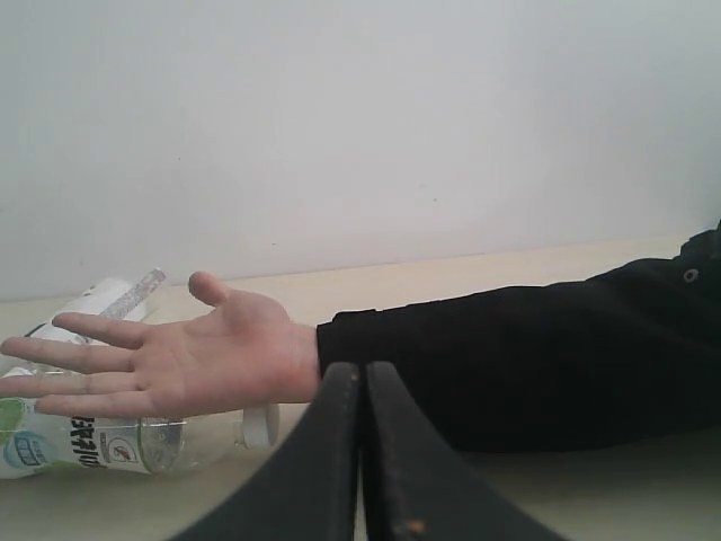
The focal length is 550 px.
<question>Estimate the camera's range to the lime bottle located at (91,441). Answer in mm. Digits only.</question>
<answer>381</answer>
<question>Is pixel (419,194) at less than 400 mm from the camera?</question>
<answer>Nope</answer>
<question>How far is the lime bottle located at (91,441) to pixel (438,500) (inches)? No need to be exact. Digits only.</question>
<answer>15</answer>
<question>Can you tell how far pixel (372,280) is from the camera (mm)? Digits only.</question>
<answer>678</answer>
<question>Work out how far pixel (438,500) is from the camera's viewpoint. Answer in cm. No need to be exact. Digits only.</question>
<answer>7</answer>
